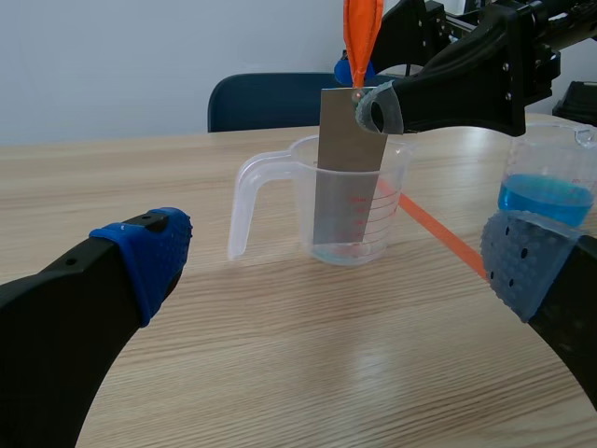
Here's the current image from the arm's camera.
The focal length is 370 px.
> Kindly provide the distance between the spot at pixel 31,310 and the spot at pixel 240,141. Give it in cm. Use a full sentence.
Taking depth into account, the spot at pixel 31,310 and the spot at pixel 240,141 are 54.3 cm apart.
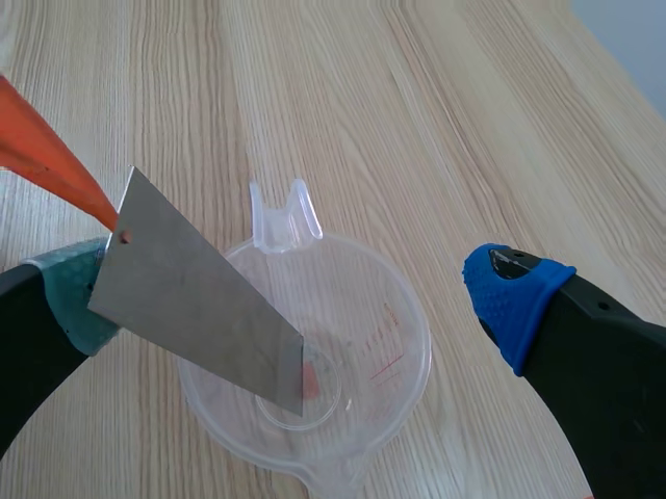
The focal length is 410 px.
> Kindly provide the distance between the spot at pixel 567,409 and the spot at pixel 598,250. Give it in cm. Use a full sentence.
Taking depth into account, the spot at pixel 567,409 and the spot at pixel 598,250 are 25.9 cm apart.
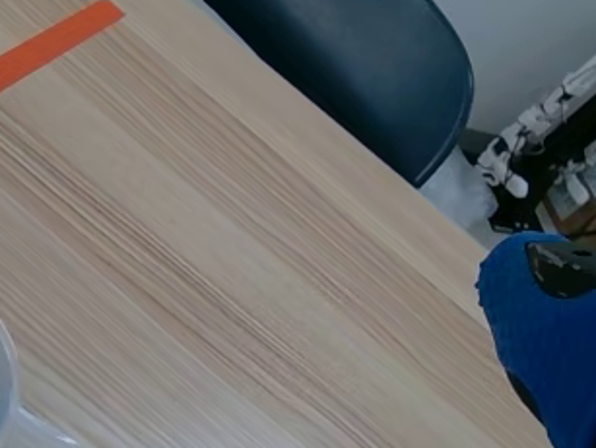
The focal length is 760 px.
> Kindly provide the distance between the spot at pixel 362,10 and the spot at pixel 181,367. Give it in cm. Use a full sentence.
Taking depth into account, the spot at pixel 362,10 and the spot at pixel 181,367 are 33.9 cm apart.
